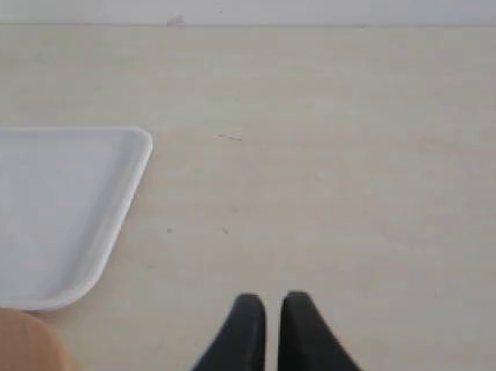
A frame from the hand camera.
**What is the fingertip distance to the tray @ x=24, y=207? Reply in plain English.**
The fingertips are 34.7 cm from the tray @ x=24, y=207.

